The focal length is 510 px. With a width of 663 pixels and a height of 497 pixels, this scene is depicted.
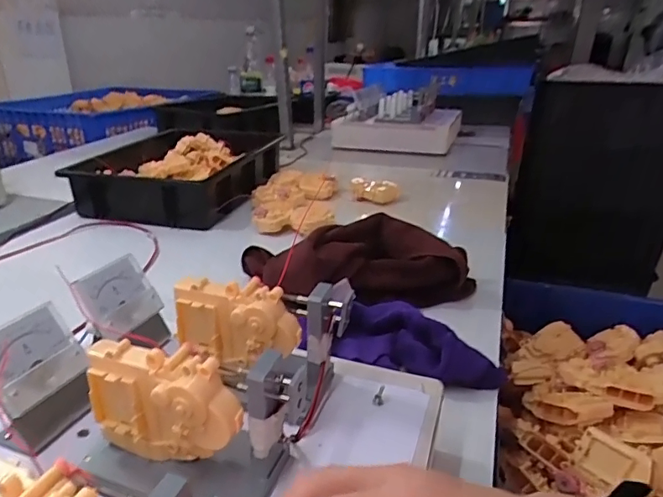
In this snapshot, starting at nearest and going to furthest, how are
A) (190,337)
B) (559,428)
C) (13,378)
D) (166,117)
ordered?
(13,378), (190,337), (559,428), (166,117)

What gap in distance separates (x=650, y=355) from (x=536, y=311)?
6.52 inches

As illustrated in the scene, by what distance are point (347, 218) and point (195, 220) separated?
0.318 meters

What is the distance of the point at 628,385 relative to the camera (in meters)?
0.632

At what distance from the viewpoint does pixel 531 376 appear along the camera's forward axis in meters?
0.679

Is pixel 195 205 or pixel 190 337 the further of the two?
pixel 195 205

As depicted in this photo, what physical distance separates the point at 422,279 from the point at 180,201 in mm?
480

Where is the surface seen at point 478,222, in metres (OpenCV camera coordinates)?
(0.338, -0.058, 1.251)

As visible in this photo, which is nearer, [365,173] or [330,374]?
[330,374]

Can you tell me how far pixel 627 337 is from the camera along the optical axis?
85.3 cm

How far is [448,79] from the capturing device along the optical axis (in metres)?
2.248

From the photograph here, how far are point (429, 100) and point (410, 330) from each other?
4.970 ft

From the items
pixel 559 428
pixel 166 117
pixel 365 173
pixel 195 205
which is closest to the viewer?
pixel 559 428

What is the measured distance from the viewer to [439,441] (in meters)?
0.438

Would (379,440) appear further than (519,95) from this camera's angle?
No

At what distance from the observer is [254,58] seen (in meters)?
2.200

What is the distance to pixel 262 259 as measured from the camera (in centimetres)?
71.4

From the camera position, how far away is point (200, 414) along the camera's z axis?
0.872 ft

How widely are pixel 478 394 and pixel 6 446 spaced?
0.410 meters

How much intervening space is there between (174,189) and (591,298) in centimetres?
72.7

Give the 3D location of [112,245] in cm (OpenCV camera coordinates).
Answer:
(-36.6, -0.5, 82.4)

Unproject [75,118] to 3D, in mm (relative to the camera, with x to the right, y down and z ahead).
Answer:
(-884, -445, 1718)

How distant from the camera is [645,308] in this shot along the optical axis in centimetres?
87.6
